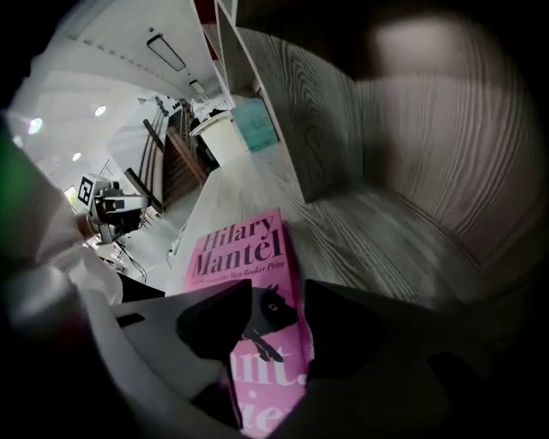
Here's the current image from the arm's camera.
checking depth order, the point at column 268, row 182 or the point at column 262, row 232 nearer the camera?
the point at column 262, row 232
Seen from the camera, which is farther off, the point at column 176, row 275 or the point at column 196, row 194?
the point at column 196, row 194
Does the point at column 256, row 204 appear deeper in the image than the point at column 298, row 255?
yep
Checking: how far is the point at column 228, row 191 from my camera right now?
around 39.9 cm
